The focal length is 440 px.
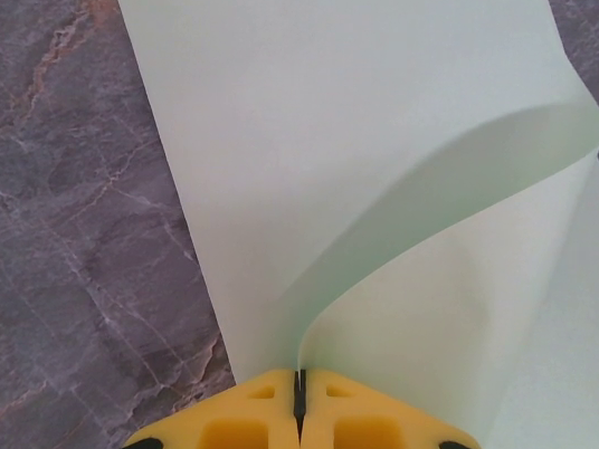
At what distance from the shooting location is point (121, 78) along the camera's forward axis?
0.094 meters

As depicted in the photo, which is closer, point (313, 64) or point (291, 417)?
point (291, 417)

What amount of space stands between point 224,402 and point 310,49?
7.5cm

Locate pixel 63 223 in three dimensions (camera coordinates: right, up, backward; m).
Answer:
(-0.050, 0.000, -0.092)

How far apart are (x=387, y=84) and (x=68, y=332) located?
8.8 centimetres

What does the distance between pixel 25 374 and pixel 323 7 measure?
102 millimetres

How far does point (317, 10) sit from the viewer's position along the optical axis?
98 millimetres

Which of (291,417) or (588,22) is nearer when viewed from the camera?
(291,417)

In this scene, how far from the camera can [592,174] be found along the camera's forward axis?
103 millimetres

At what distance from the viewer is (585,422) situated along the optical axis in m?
0.100

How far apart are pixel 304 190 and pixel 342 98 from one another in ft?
0.073

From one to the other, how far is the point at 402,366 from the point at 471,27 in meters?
0.079

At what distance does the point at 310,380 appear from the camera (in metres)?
0.083

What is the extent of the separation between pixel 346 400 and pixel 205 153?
2.26 inches

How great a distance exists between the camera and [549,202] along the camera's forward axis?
3.98 inches

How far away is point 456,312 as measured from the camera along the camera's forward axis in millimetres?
98

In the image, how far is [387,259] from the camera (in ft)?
0.320

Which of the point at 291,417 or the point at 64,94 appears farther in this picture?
the point at 64,94

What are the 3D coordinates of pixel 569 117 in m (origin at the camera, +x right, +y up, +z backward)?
(0.063, 0.025, -0.102)

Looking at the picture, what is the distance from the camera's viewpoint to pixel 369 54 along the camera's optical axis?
99 mm

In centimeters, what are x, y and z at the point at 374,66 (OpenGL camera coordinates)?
(1.7, 3.5, -9.9)
